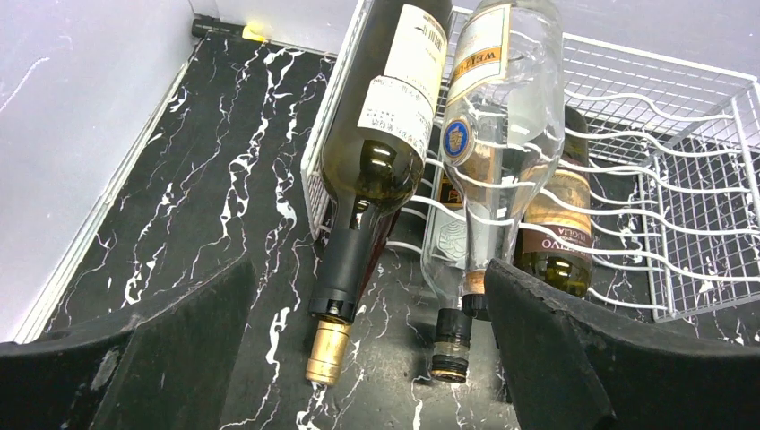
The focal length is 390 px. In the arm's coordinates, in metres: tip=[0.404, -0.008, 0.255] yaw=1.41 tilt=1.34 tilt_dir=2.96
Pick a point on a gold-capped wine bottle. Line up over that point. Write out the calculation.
Gold-capped wine bottle: at (384, 133)
Where the gripper would land: (353, 315)
Offset right in the picture ≈ 0.016 m
Offset up in the picture ≈ 0.109 m
Picture right, in the arm's axes = (cos(yaw), sin(yaw)) = (cos(1.41), sin(1.41)) = (0.160, 0.987)
Picture up, in the arm's axes = (-sin(yaw), cos(yaw)) = (-0.987, 0.160)
Move = offset right · picture right + offset up · picture up = 0.016 · (0.160, 0.987) + 0.109 · (-0.987, 0.160) = (-0.105, 0.033) m
Goal = tip + move = (0.404, -0.008) + (-0.105, 0.033) = (0.299, 0.025) m
Distance to move = √((-0.105)² + 0.033²) = 0.110 m
Already lined up (within 0.02 m)? 0.110 ≥ 0.02, so no
